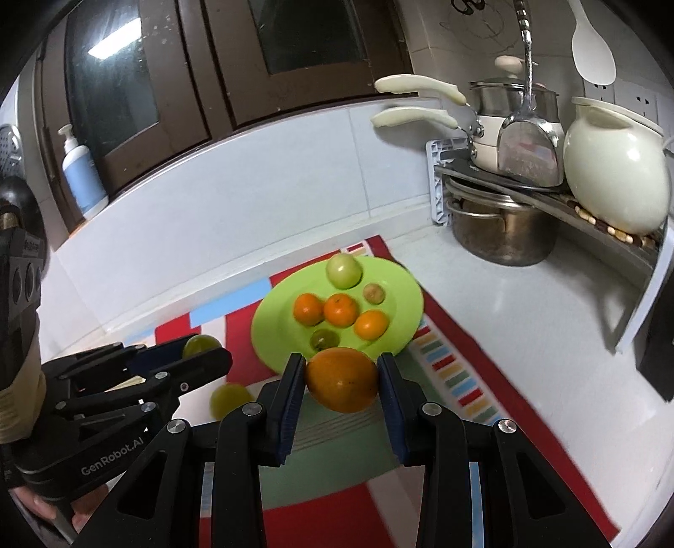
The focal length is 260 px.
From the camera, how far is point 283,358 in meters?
0.281

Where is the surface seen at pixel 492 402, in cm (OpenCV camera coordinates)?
(14.2, 10.6, 19.7)

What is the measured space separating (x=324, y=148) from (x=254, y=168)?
0.111 meters

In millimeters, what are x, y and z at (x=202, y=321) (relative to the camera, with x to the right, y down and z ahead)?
(-228, 52, 383)

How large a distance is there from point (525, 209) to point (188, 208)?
48.2 cm

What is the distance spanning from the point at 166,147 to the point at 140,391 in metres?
0.425

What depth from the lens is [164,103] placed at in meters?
0.271

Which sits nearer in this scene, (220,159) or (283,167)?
(220,159)

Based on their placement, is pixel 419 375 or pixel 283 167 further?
pixel 283 167

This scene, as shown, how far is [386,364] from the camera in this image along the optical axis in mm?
104

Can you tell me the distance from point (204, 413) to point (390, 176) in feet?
1.490

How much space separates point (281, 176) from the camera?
36.1 centimetres

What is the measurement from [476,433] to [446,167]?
1.335ft

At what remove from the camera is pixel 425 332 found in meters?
0.284

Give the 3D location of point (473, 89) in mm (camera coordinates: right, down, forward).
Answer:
(193, -292, 257)

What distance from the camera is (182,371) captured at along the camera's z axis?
112 millimetres

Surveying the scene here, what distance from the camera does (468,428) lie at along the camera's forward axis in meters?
0.070

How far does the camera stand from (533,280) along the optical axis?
0.302 metres

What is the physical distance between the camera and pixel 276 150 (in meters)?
0.336

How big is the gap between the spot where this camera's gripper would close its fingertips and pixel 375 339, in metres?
0.154

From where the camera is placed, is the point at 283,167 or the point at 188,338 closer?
the point at 188,338

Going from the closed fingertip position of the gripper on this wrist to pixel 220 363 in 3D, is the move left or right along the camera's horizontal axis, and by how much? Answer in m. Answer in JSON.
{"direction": "left", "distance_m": 0.071}

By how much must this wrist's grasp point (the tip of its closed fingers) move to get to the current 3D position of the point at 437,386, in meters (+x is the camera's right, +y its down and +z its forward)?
(0.092, 0.057, 0.098)

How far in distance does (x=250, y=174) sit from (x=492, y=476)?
16.15 inches

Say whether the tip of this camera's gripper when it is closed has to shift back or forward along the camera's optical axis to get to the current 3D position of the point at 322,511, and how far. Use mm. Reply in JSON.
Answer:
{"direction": "forward", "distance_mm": 26}

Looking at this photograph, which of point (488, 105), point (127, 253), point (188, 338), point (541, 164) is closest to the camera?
point (188, 338)

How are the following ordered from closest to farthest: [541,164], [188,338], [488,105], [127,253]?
[188,338], [541,164], [488,105], [127,253]
